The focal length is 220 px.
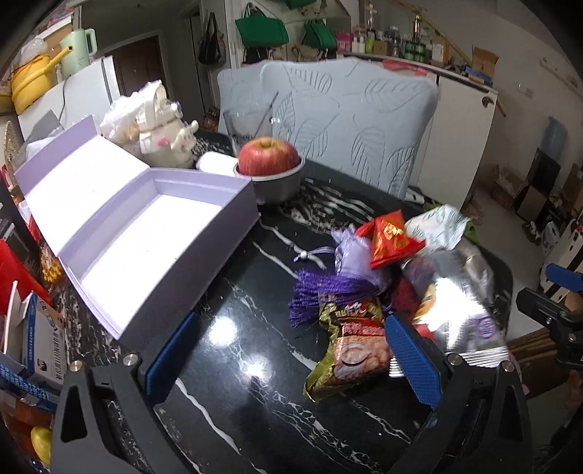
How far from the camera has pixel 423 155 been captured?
1252 millimetres

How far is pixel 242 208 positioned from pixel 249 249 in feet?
0.157

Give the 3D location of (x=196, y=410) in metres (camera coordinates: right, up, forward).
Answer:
(-0.078, -0.135, 0.136)

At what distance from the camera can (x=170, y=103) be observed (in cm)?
31.1

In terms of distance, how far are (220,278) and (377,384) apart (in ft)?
0.602

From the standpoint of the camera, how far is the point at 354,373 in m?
0.116

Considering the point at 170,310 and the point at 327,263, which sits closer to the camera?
the point at 170,310

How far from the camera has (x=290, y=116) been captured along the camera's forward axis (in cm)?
49.7

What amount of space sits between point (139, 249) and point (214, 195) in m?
0.133

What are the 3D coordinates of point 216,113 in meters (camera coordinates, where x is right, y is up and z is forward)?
(-0.840, 1.500, 2.113)

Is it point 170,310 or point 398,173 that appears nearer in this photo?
point 170,310

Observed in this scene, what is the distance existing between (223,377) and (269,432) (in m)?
0.060

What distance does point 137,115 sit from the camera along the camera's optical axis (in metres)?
0.289

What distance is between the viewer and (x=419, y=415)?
12.0 cm

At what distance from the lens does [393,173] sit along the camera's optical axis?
0.408m

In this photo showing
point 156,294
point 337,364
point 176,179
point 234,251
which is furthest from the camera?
point 176,179

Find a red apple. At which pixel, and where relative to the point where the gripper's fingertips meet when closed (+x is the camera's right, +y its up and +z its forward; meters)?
[268,156], offset (-0.026, 0.142, 0.120)

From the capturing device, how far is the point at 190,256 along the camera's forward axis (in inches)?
7.39
